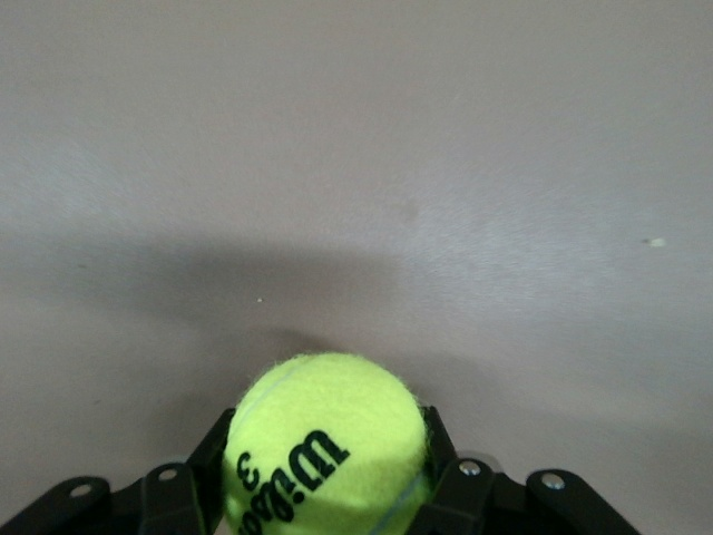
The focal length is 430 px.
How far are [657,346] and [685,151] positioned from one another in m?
0.090

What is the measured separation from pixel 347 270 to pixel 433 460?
0.097 metres

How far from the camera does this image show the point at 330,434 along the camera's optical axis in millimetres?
122

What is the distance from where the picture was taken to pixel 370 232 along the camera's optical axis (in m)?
0.197

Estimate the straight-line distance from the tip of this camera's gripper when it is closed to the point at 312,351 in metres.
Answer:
0.042

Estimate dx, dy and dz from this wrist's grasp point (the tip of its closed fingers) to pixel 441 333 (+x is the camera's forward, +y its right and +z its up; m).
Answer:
(0.033, 0.048, 0.030)

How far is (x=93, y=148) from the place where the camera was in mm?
200

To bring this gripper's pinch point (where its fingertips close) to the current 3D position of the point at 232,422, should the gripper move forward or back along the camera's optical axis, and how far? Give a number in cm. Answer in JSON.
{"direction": "back", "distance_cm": 2.6}

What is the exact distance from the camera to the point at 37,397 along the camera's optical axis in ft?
0.657

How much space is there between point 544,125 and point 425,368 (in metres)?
0.124

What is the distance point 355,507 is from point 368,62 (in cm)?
17.9

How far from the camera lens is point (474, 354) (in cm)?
19.6

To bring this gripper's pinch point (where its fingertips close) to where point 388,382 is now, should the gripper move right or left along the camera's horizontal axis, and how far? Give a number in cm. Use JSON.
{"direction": "right", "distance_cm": 2.0}

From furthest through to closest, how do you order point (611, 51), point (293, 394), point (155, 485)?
point (611, 51), point (293, 394), point (155, 485)

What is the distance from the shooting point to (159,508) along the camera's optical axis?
0.313 ft

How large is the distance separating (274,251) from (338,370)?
79 mm

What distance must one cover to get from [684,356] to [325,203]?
0.178m

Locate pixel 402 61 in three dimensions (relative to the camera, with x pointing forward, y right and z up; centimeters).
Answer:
(19.7, 2.0, 9.5)

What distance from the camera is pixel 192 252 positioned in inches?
7.83

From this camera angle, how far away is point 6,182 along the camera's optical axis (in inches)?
7.90

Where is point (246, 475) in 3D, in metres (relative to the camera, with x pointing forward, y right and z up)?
(0.121, -0.032, -0.058)

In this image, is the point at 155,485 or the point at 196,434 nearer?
the point at 155,485

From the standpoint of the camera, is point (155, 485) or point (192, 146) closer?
point (155, 485)

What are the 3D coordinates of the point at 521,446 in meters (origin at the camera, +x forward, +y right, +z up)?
(0.196, 0.075, -0.081)

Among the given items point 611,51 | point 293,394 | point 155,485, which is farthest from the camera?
point 611,51

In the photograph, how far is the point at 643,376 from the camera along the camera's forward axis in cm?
19.5

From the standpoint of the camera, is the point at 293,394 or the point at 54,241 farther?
the point at 54,241
